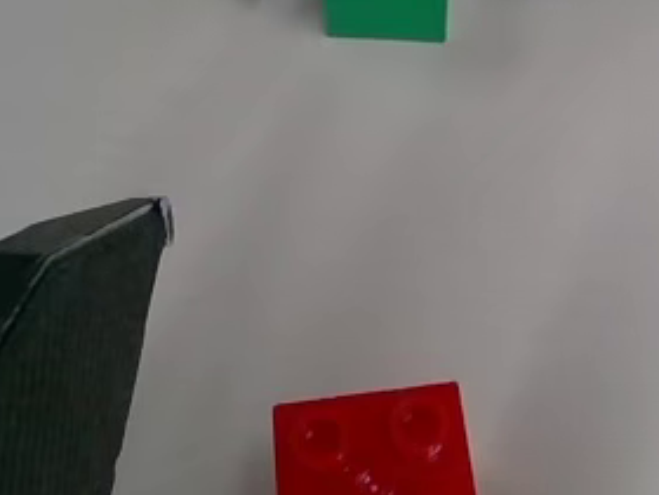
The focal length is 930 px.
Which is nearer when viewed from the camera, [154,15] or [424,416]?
[424,416]

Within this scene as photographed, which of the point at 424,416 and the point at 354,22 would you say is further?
the point at 354,22

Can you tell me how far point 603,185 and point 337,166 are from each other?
6.0 centimetres

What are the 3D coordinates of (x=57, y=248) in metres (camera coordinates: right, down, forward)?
(-0.022, 0.000, 0.078)

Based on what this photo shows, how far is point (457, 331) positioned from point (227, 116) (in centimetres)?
7.5

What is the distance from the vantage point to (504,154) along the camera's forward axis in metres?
0.207

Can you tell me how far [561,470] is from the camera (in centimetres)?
17.4

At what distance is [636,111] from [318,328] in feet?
0.294

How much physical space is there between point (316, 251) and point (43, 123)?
0.240 feet

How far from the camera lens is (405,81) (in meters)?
0.219

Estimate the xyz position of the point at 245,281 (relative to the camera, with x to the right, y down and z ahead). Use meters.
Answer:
(-0.017, 0.007, 0.198)

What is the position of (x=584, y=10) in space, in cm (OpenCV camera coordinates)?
(6.4, -5.9, 22.4)

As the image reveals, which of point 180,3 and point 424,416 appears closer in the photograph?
point 424,416

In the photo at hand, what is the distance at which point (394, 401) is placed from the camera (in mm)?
149

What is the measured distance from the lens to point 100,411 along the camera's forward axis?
0.282 ft

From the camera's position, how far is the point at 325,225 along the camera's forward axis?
203 millimetres

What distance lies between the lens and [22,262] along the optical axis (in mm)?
75

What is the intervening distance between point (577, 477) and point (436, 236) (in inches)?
2.24

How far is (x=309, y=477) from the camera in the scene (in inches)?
5.73

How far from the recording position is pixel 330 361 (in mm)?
186

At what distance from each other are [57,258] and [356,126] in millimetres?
143
